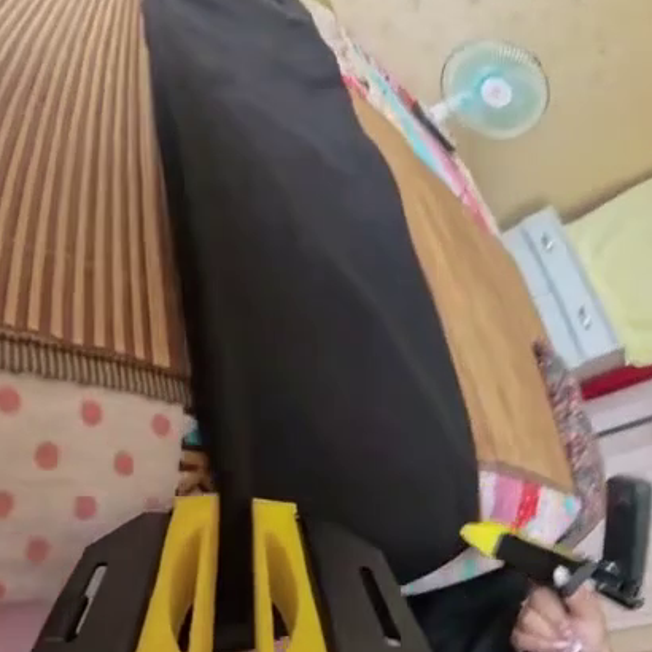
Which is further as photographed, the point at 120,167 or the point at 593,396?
the point at 593,396

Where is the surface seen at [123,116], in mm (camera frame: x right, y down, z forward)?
(-123, -150, 280)

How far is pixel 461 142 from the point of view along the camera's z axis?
7.675 ft

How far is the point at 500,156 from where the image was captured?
8.044 ft

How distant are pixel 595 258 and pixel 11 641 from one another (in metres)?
3.171

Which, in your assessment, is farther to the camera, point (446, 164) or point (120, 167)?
point (446, 164)

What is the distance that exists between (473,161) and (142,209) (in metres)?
2.543

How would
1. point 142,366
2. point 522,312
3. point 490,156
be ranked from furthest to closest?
point 490,156 > point 522,312 > point 142,366

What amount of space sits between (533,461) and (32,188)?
30.31 inches

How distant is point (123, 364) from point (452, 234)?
0.924m

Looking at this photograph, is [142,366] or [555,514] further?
[555,514]

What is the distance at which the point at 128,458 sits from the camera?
0.543 feet

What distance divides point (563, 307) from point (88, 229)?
277.3 cm

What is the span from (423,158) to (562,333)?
1666 millimetres

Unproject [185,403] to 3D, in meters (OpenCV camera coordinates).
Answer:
(-0.063, 0.033, 0.196)

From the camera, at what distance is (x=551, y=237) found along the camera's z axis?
8.914 ft

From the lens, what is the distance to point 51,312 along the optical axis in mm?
161

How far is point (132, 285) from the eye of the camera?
0.205 m

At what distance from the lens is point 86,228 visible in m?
0.200

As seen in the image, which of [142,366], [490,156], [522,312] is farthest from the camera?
[490,156]

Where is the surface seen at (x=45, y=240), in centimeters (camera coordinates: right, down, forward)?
(-11.8, -4.7, 17.8)

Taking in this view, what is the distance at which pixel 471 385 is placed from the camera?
1.870ft

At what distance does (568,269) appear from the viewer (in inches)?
102.32
